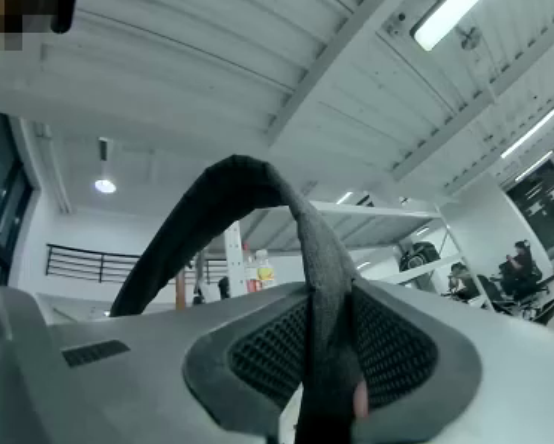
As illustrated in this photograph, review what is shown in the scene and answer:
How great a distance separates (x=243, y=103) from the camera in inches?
61.88

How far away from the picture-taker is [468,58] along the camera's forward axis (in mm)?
1200

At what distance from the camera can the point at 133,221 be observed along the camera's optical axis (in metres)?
3.637

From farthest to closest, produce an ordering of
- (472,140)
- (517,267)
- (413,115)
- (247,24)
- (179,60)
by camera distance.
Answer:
(517,267) > (472,140) > (413,115) > (179,60) > (247,24)

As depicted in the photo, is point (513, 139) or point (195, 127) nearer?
point (195, 127)

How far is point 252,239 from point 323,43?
132.5cm

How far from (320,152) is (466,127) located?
1854mm

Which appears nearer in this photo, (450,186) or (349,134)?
(349,134)

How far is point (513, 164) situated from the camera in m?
3.081

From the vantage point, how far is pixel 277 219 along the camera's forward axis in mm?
1129

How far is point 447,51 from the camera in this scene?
1.158 metres

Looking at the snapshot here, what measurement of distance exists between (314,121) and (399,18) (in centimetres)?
108.1

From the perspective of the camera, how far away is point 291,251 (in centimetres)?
159.3

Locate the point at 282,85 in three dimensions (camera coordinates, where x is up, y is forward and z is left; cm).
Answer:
(97.5, 146.3, 0.4)

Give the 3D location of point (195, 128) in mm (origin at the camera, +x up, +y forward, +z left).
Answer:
(608, 1494, 585)

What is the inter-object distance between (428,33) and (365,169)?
1.740 metres

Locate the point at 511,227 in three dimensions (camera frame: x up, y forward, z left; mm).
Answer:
(-398, 2901, -4324)

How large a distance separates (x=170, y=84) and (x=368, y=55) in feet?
4.692

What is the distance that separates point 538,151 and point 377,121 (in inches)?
172.45

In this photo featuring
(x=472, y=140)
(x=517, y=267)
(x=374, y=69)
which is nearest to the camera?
(x=374, y=69)

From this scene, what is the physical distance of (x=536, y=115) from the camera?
1.775 m

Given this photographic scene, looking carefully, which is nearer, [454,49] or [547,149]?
[454,49]

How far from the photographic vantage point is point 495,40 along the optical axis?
973 millimetres
